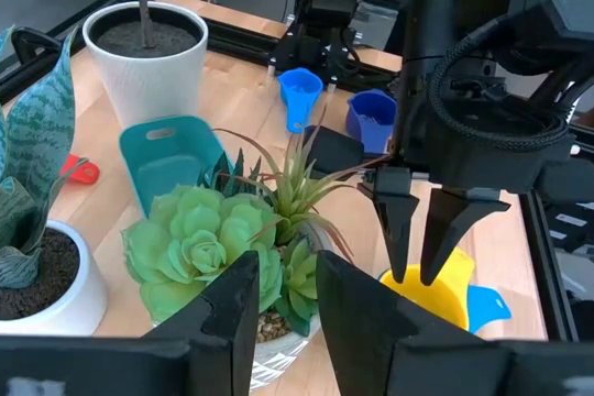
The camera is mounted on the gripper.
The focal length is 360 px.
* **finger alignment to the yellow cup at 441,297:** Right by 16.7 cm, then down by 14.3 cm
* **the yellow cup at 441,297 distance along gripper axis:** 18.7 cm
